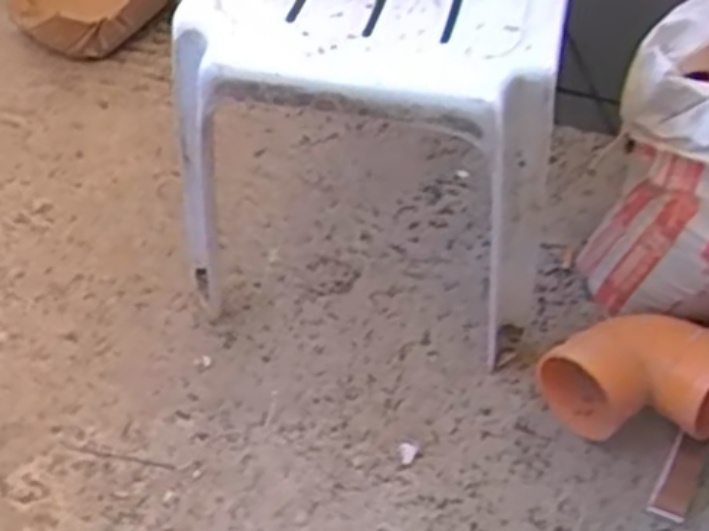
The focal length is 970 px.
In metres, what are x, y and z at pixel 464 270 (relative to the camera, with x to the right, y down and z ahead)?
(0.147, 0.007, 1.292)

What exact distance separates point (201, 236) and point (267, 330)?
17.7 centimetres

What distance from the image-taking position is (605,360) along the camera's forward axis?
42.34 inches

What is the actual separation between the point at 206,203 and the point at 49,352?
1.002ft

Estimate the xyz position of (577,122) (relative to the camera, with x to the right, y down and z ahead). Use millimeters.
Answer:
(334, -214, 1447)

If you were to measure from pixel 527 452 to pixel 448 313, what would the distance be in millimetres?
211

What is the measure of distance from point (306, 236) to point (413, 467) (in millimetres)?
377

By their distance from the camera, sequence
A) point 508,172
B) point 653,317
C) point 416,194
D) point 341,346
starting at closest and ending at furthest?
point 508,172
point 653,317
point 341,346
point 416,194

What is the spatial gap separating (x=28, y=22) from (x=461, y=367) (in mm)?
884

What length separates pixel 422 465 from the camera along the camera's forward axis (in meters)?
1.121

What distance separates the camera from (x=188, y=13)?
0.962m

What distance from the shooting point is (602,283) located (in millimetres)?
1202

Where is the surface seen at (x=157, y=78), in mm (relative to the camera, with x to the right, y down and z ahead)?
(-297, -282, 1474)

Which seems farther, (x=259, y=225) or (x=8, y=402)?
(x=259, y=225)

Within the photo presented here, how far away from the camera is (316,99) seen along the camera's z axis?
2.974 ft

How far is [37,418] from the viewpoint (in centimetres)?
117.3

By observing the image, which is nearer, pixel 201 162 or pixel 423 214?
pixel 201 162

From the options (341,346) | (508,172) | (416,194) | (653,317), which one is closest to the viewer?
(508,172)

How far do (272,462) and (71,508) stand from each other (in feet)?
0.756

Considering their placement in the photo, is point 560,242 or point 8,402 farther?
point 560,242

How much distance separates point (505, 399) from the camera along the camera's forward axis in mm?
1165

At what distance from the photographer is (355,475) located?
1.118 metres

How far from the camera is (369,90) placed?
2.863 ft
